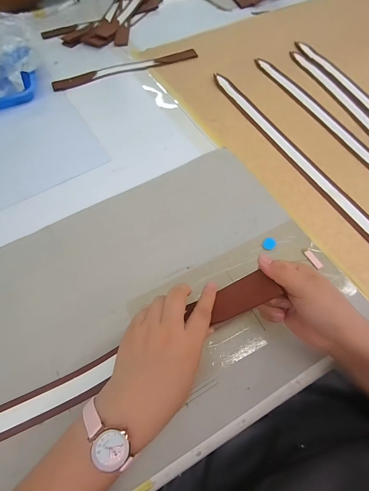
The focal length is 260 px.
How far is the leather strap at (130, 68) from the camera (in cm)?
63.0
